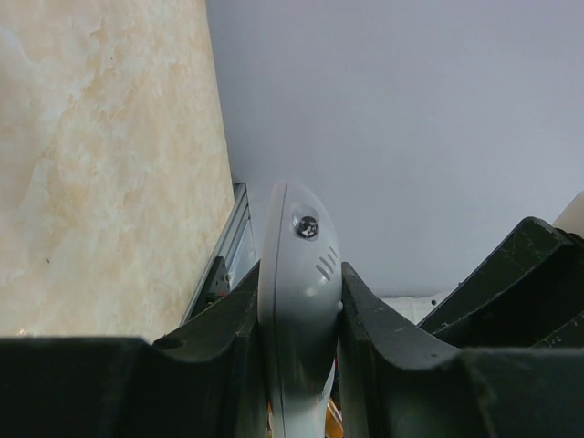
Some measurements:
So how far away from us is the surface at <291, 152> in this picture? 717 millimeters.
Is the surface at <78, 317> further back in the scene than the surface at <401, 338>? Yes.
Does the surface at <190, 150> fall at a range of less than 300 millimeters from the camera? No.
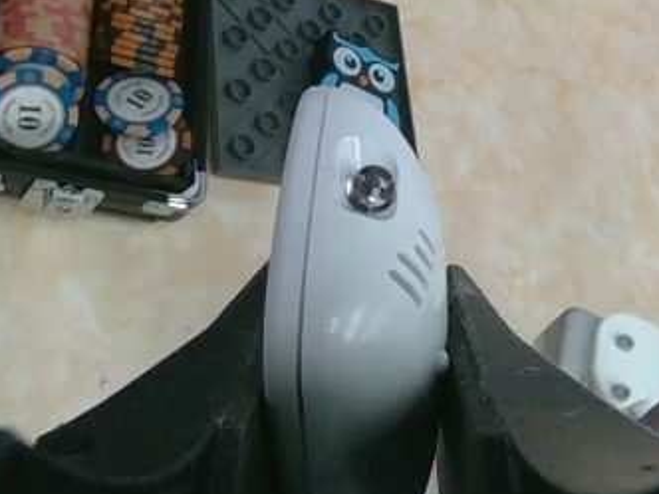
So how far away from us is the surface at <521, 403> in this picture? 89 millimeters.
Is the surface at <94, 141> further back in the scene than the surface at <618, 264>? No.
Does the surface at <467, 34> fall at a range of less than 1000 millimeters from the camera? Yes.
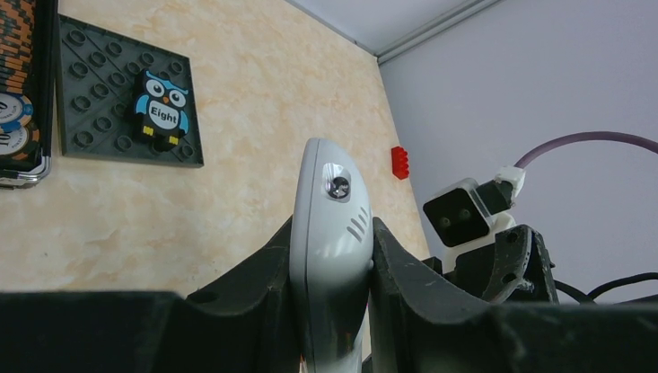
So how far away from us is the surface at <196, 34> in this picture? 470 millimeters.
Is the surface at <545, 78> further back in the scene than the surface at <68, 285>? Yes.
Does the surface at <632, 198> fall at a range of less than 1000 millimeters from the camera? Yes.
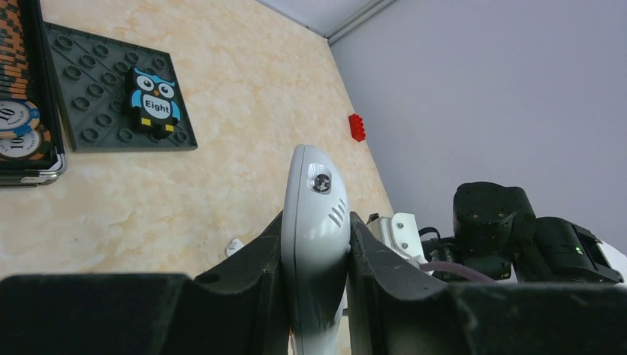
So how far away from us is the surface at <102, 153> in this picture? 312 millimeters.
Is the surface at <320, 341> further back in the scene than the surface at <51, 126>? No.
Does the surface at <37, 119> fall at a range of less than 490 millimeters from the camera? Yes.
